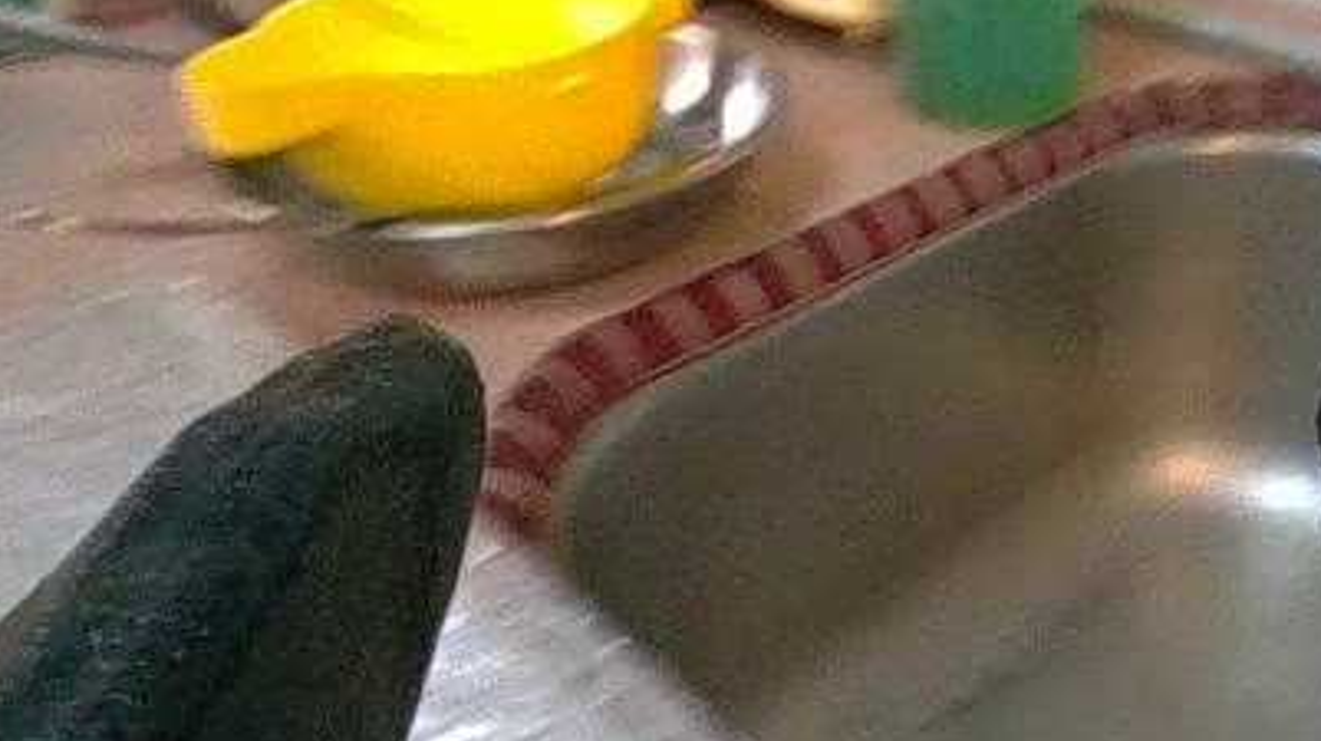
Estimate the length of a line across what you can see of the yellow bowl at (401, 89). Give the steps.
Actual size ~ 11.7 cm
Edges: (186, 106), (656, 71)
Size in the image = sqrt((656 - 186)**2 + (106 - 71)**2) = 471 px
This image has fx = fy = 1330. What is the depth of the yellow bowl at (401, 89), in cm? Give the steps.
Depth = focal length * actual size / size in the image = 1330 * 11.7 / 471 = 33.0 cm
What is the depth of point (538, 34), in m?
0.396
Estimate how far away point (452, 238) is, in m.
0.325
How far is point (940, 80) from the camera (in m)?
0.420
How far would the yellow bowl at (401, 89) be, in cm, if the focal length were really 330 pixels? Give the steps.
Depth = focal length * actual size / size in the image = 330 * 11.7 / 471 = 8.2 cm
